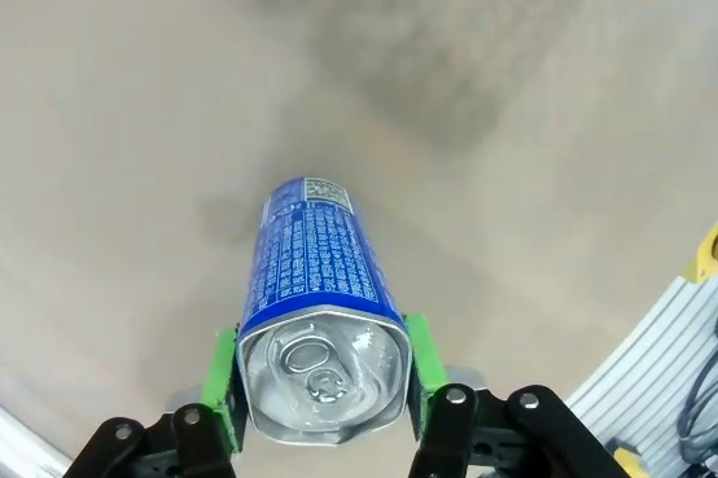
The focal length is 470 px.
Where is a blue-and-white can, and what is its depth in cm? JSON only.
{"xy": [324, 354], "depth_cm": 12.0}
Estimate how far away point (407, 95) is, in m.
0.23
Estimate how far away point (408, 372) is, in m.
0.12
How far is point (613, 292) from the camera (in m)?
0.27
